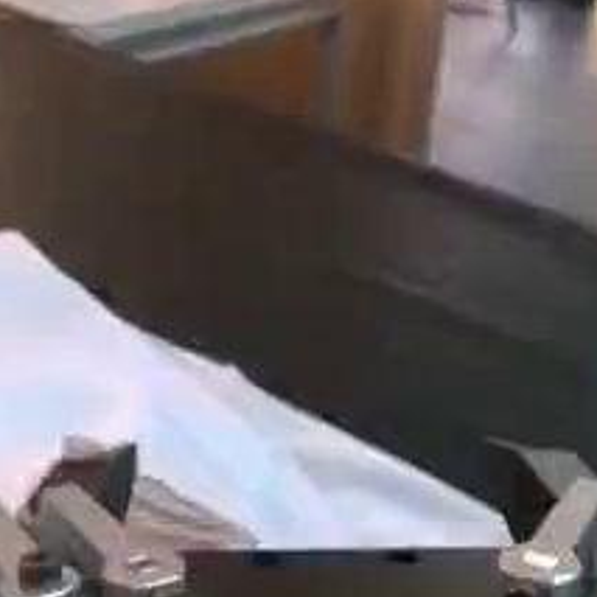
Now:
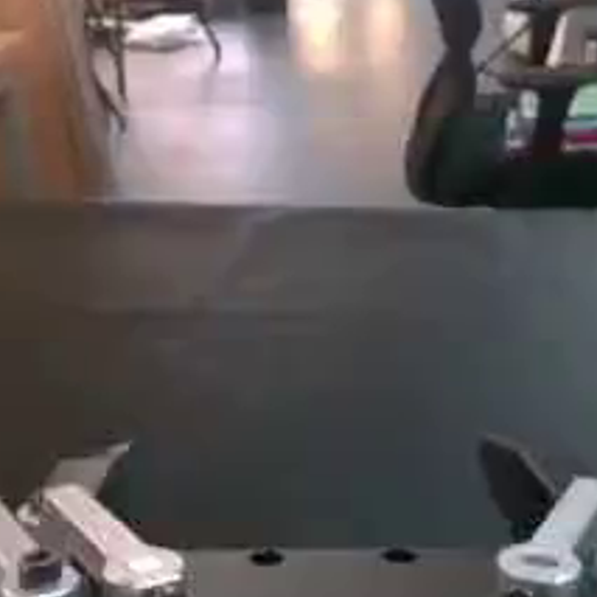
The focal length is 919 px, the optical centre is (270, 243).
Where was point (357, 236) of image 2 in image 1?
out of view
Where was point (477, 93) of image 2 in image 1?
out of view
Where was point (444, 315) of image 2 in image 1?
out of view
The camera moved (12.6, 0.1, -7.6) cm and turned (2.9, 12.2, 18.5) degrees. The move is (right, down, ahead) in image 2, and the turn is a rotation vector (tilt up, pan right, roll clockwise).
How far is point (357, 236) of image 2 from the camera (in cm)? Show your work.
Match in image 1: out of view, so can't triangulate
Estimated depth ≈ 60.8 cm
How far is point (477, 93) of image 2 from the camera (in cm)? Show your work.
Match in image 1: out of view, so can't triangulate
Estimated depth ≈ 176.1 cm
